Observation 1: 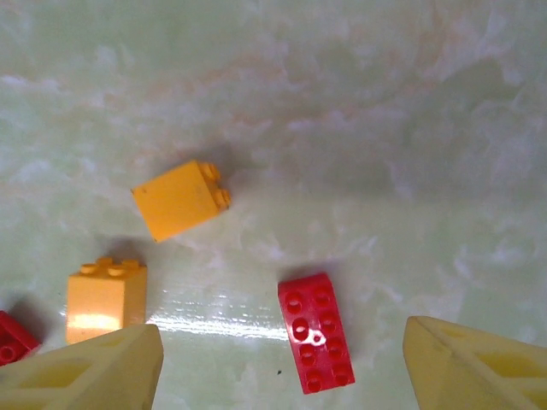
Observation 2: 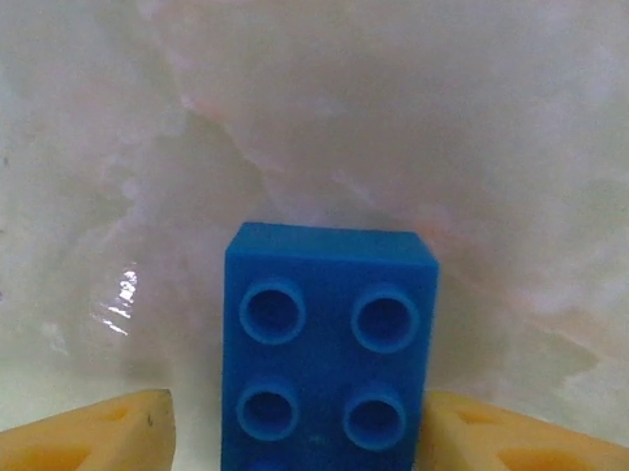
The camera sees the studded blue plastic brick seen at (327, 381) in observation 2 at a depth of 7.9 centimetres.
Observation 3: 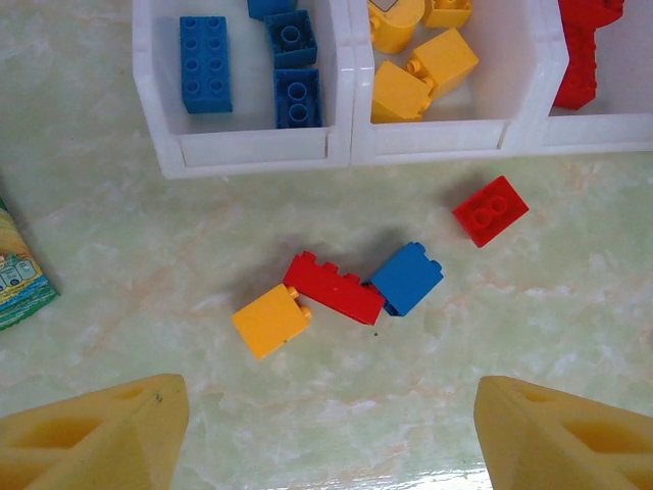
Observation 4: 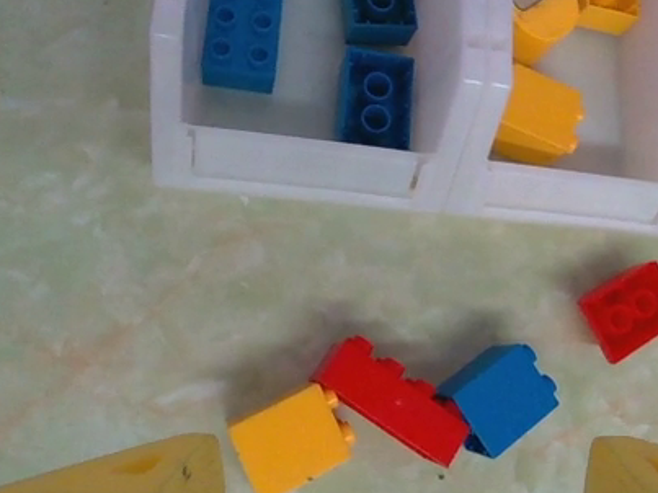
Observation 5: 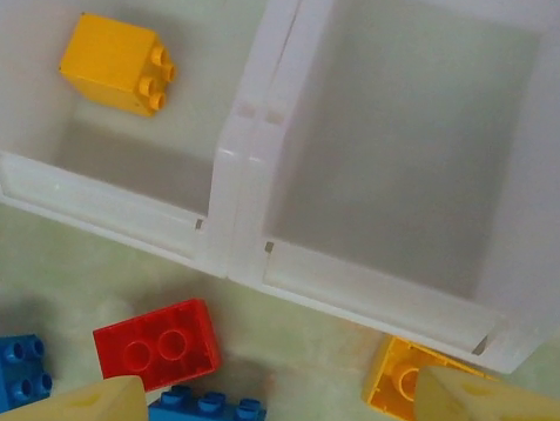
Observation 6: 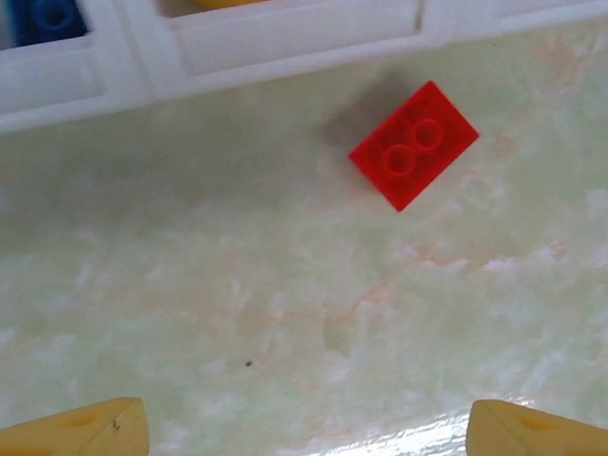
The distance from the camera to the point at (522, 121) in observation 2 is 9.0 centimetres.
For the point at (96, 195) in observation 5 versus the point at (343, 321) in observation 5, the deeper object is the point at (343, 321) in observation 5.
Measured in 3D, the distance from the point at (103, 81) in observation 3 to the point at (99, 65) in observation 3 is 1.3 centimetres.
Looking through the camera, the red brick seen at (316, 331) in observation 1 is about 19.2 centimetres away.
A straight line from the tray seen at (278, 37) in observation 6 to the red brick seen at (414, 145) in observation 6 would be 7.0 centimetres long.
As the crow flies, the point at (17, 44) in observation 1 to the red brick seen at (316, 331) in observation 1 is 25.0 centimetres.
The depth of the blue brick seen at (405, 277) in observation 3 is 25.8 centimetres.
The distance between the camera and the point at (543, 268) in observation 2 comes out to 9.6 centimetres.
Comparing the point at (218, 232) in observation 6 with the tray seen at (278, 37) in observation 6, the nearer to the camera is the tray seen at (278, 37) in observation 6.
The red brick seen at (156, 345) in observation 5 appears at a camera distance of 19.7 centimetres.
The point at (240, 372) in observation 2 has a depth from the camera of 7.9 centimetres.
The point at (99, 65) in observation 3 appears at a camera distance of 29.1 centimetres.
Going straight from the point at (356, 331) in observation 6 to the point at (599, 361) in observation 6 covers 12.2 centimetres.
